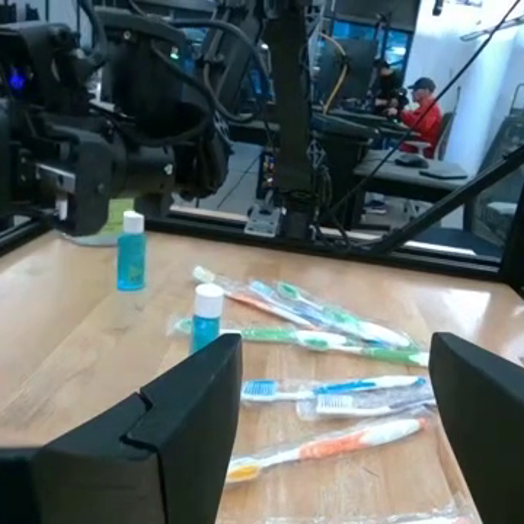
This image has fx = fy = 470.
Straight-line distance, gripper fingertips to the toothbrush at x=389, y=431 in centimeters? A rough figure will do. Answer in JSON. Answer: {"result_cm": 29}
